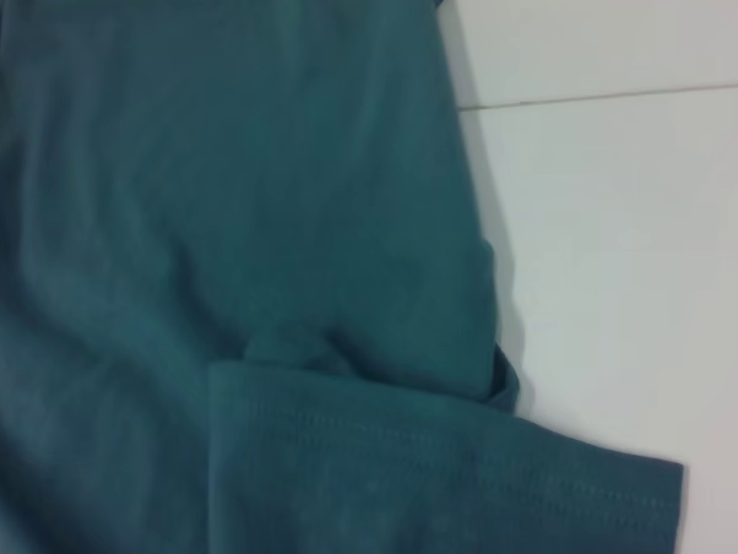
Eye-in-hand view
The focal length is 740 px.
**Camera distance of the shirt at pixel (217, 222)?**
approximately 31.3 cm

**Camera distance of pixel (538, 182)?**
approximately 28.5 cm

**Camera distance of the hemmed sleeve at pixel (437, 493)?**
approximately 20.9 cm

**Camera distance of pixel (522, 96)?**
approximately 31.6 cm

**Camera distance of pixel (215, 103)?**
approximately 36.6 cm

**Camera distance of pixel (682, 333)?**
approximately 23.2 cm

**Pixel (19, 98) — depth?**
approximately 41.0 cm

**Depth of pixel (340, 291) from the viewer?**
approximately 27.1 cm

